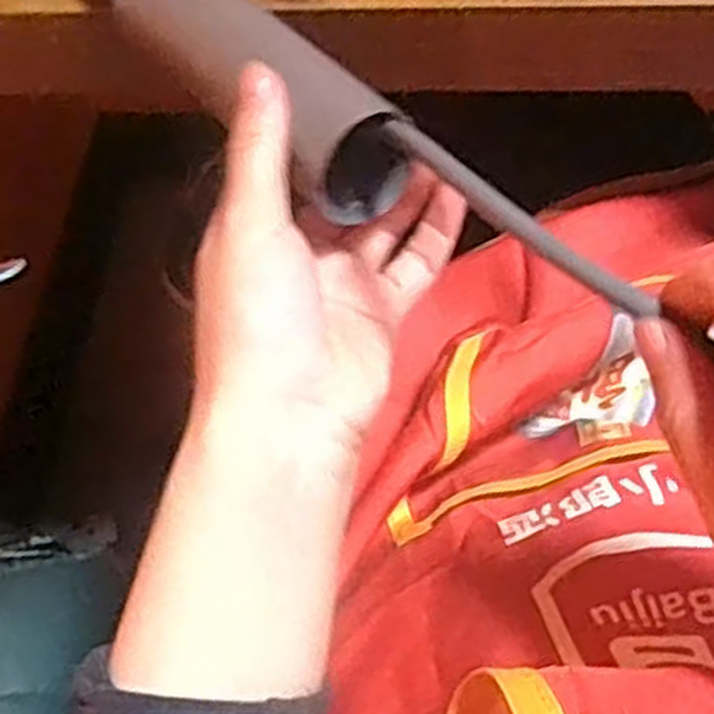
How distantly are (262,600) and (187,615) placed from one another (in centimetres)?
2.1

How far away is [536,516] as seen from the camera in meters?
0.358

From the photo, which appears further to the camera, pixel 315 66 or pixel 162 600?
pixel 315 66

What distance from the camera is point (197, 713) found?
0.267 metres

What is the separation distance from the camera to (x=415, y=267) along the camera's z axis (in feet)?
1.145

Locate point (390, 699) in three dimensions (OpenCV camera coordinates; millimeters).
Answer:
(11, 110, 316)

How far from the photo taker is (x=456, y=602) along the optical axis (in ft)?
1.091

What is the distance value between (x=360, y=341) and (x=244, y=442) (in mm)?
52

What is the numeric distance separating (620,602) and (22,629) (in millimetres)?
336

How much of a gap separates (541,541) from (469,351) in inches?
3.94

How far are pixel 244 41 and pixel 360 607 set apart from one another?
0.197 meters

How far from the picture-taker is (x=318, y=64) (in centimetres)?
33.5

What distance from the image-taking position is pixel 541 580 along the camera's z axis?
1.051 ft

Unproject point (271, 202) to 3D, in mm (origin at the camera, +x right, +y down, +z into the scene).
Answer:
(-24, -44, 304)

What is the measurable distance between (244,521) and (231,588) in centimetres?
1.9

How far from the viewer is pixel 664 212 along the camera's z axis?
49.5 cm

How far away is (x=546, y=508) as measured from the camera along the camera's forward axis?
1.190 ft

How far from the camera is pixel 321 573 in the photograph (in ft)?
0.957

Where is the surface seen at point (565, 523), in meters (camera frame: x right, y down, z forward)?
(0.073, 0.059, 0.346)
